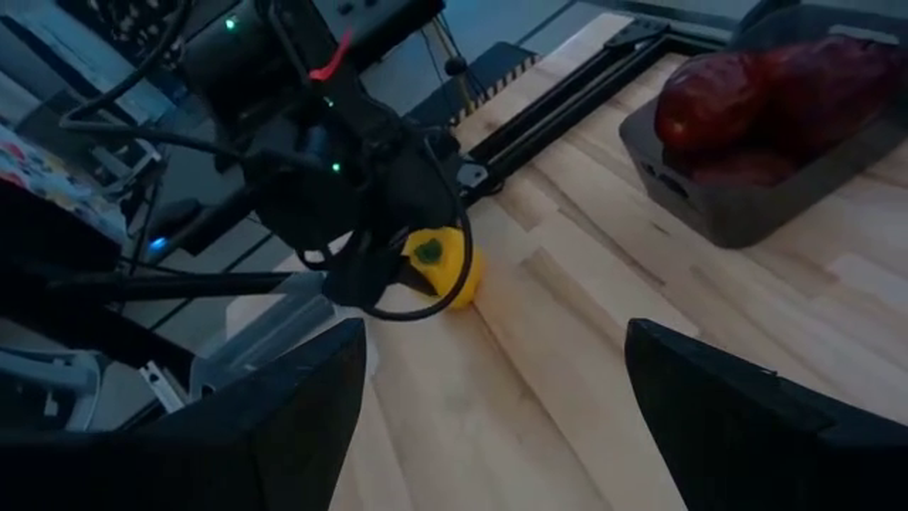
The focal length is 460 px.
[request] Relative to the gripper in the camera image, which side does the red fruit at (711, 104) leave unoccupied, left or right?
[reply] left
[request] If grasping right here misses the red fruit at (711, 104), was the gripper too far to the left or right in the camera view?
[reply] left
